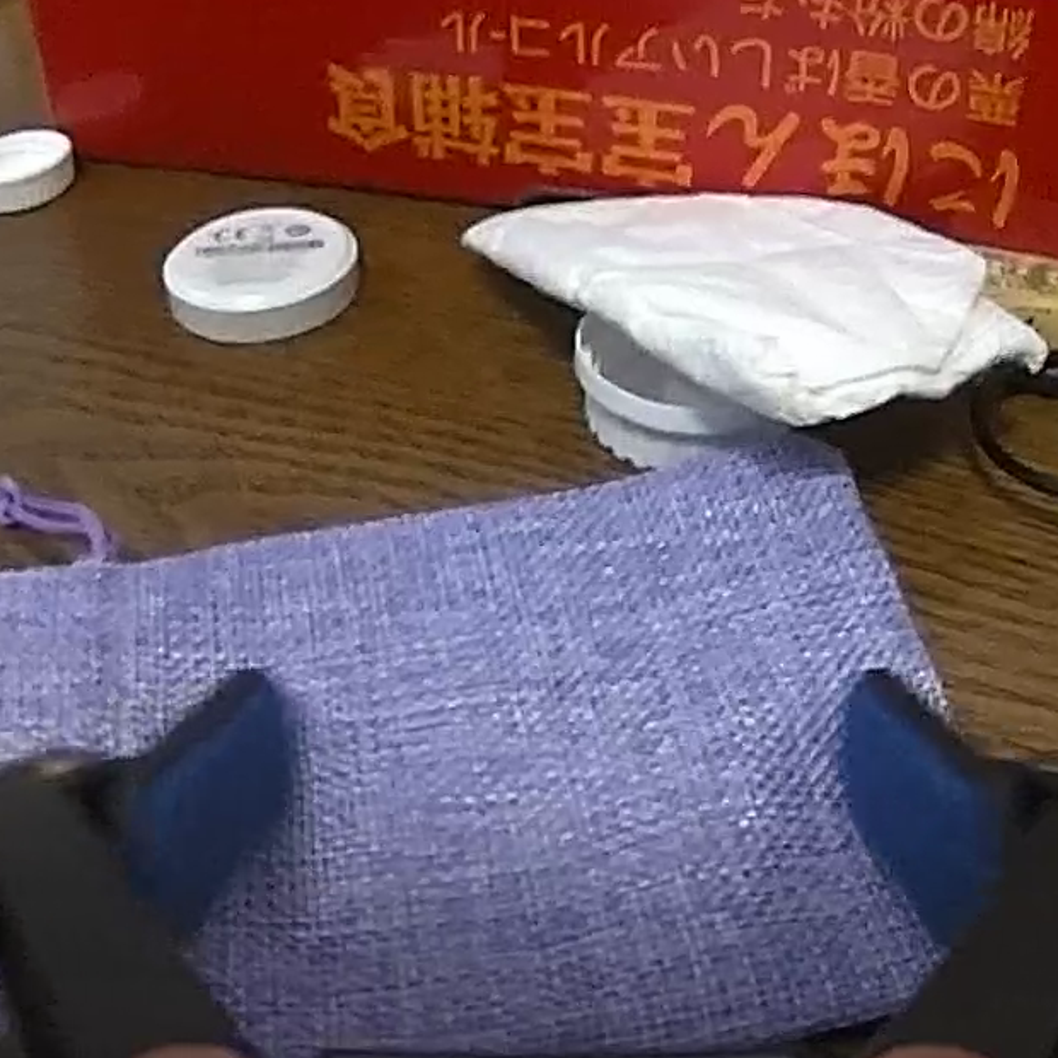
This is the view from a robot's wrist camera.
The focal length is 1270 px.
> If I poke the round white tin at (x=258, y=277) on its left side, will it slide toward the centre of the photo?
yes
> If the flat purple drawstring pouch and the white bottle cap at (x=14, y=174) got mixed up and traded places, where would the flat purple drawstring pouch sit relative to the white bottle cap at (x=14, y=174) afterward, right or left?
left
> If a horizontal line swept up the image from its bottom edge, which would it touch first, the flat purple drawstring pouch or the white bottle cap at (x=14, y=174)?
the flat purple drawstring pouch
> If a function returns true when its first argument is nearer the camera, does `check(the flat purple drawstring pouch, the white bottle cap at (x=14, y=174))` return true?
yes
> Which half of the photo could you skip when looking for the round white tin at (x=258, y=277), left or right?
right
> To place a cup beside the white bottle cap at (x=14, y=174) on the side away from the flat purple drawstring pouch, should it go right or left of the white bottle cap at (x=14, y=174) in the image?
left
